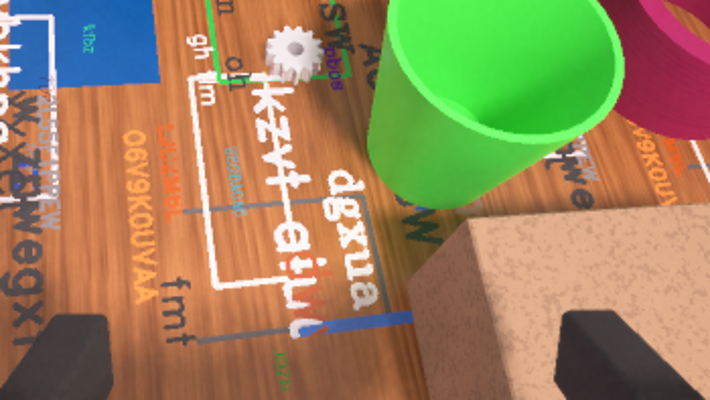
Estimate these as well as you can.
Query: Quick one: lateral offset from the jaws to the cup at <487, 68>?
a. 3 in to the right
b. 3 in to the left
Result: a.
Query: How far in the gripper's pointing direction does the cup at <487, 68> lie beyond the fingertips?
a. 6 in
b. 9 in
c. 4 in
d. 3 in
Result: a.
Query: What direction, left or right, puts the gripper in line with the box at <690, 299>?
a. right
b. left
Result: a.
